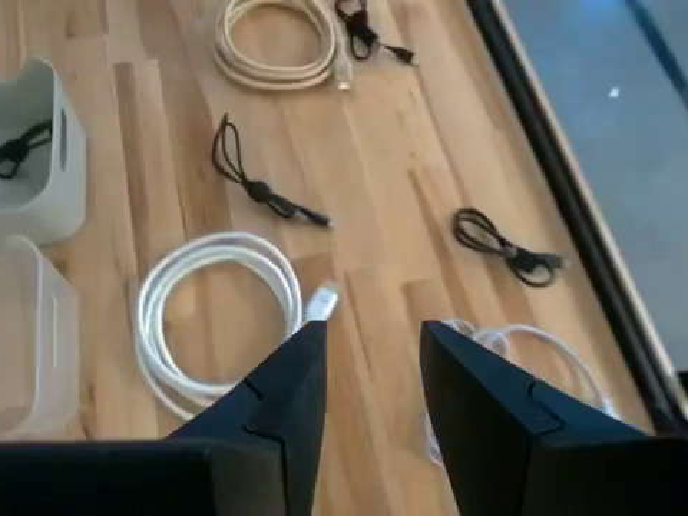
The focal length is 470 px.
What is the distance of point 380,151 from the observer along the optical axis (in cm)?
47.5

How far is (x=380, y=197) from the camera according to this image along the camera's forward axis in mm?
457

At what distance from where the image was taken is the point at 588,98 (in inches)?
67.98

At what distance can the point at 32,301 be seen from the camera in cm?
38.4

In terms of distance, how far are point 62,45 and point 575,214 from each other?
554 mm

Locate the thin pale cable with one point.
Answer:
[552, 340]

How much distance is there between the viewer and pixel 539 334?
0.427m

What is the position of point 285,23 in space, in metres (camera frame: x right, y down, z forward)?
(-0.065, -0.262, 0.517)

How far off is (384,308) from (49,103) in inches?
13.83

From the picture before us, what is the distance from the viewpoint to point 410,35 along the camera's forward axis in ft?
1.748

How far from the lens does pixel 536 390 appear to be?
7.0 cm

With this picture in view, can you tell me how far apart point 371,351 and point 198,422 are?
352 mm

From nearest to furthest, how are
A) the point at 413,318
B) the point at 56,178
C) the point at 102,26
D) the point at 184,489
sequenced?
1. the point at 184,489
2. the point at 56,178
3. the point at 413,318
4. the point at 102,26

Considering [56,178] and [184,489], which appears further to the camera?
[56,178]

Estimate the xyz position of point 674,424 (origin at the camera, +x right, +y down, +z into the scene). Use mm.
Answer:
(283, 143, 400)

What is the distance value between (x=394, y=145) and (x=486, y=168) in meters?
0.098

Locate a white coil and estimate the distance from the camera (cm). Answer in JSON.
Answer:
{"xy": [220, 323], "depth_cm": 39.8}

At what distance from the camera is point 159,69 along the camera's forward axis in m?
0.478

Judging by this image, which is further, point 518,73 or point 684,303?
point 684,303
